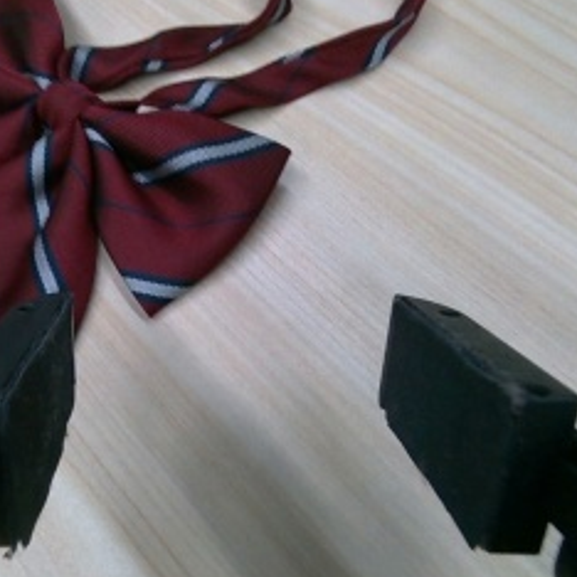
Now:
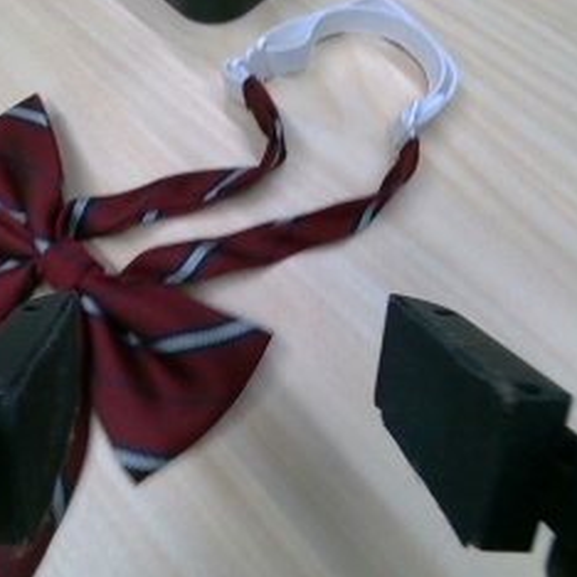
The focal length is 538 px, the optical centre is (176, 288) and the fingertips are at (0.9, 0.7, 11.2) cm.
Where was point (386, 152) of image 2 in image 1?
out of view
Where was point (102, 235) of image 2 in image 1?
[105, 84]
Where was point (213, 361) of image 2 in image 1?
[231, 174]
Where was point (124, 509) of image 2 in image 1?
[138, 347]
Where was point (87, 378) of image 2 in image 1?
[93, 208]
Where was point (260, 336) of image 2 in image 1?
[279, 150]
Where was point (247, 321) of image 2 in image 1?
[265, 137]
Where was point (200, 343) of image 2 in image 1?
[216, 155]
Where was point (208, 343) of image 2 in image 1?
[224, 155]
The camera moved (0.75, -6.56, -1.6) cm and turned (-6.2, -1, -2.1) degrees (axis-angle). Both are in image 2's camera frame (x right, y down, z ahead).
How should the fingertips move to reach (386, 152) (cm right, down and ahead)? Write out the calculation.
Same point in image 1: out of view, so can't triangulate
Depth by eye ≈ 18.2 cm
Right of the camera = (x - centre x) * depth / focal length = (386 - 176) * 18.2 / 538 = 7.1 cm
Down from the camera = (y - centre y) * depth / focal length = (152 - 288) * 18.2 / 538 = -4.6 cm
From the fingertips = (right, down, depth) - fingertips = (7.1, -4.6, 18.2) - (0.9, 0.7, 11.2) = (6.2, -5.3, 7.0) cm
Would the fingertips close on that exact spot? no
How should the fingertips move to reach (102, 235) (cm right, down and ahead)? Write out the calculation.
Same point in image 1: (105, 84)
Lens distortion: small
Without the rotation = (105, 84) rotated by (6.2, 1, 2.1) degrees = (120, 12)
Parallax in y = 12 - 235 = -223 px
Pixels from centre = 12 - 288 = -276 px
Depth = (focal length * move down - pixels from centre * move ahead) / parallax = (538 * (-6.56) - (-276) * (-1.6)) / (-223) = (-3529.28 - 441.6) / (-223) = -3970.88 / (-223) = 17.8 cm
Right of the camera = (x - centre x) * depth / focal length = (102 - 176) * 17.8 / 538 = -2.4 cm
Down from the camera = (y - centre y) * depth / focal length = (235 - 288) * 17.8 / 538 = -1.8 cm
From the fingertips = (right, down, depth) - fingertips = (-2.4, -1.8, 17.8) - (0.9, 0.7, 11.2) = (-3.3, -2.5, 6.6) cm
Would the fingertips close on that exact spot? no
